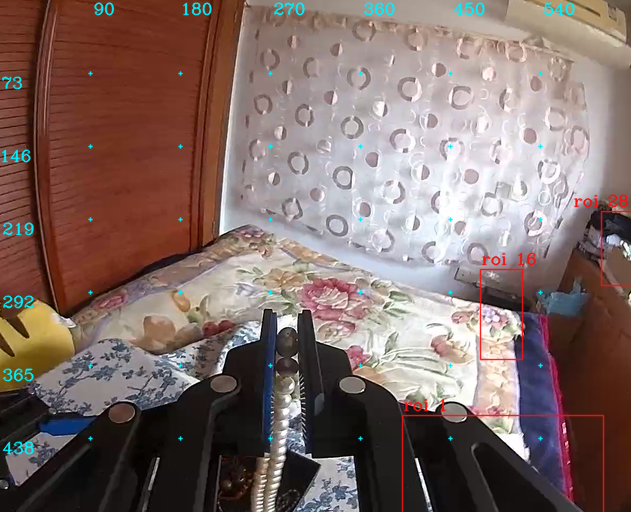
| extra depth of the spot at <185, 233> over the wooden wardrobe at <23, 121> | 0.81 meters |
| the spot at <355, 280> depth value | 1.36 meters |
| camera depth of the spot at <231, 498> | 0.26 meters |
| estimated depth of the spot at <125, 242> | 1.03 meters |
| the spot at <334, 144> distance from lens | 2.00 meters |
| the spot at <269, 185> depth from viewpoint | 2.26 meters |
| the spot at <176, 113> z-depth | 1.06 meters |
